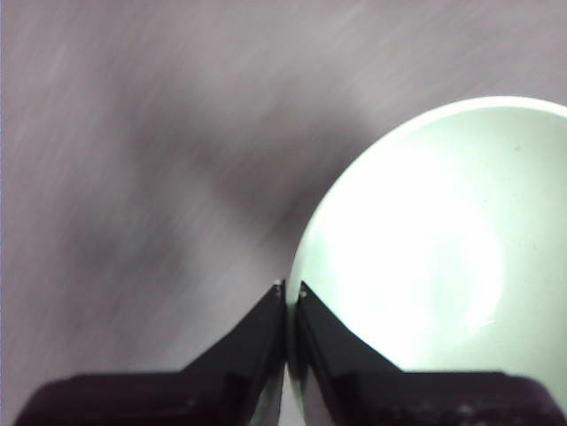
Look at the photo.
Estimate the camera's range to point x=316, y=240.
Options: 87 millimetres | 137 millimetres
137 millimetres
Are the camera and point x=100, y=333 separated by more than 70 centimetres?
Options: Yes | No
No
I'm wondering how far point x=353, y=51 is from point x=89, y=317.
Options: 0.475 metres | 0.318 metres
0.318 metres
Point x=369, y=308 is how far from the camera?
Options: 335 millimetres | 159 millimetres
159 millimetres
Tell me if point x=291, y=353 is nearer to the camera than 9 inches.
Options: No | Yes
Yes
